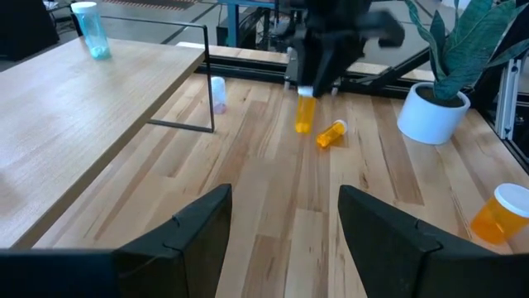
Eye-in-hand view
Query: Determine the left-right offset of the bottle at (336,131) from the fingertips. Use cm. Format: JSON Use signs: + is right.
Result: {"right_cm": 11.2}
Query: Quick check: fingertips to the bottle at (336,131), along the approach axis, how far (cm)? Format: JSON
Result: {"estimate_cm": 35.9}
